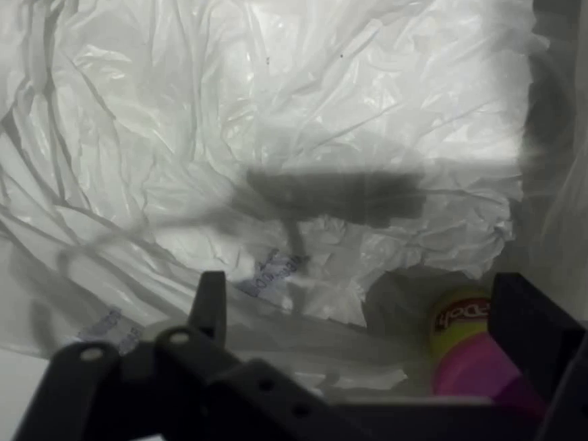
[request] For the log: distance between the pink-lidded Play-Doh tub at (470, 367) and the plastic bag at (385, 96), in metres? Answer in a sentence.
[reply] Between the pink-lidded Play-Doh tub at (470, 367) and the plastic bag at (385, 96), the distance is 0.114 m.
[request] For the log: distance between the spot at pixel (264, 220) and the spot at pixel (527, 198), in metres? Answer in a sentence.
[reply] Between the spot at pixel (264, 220) and the spot at pixel (527, 198), the distance is 0.117 m.
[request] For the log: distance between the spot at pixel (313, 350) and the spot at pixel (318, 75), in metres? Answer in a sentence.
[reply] Between the spot at pixel (313, 350) and the spot at pixel (318, 75), the distance is 0.126 m.
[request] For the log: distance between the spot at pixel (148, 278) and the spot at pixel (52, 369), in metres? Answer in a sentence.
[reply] Between the spot at pixel (148, 278) and the spot at pixel (52, 369), the distance is 0.134 m.
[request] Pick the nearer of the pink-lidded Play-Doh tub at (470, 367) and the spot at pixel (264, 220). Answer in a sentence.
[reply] Of the pink-lidded Play-Doh tub at (470, 367) and the spot at pixel (264, 220), the one in front from the camera's view is the pink-lidded Play-Doh tub at (470, 367).
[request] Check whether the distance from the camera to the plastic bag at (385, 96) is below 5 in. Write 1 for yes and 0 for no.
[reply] 0
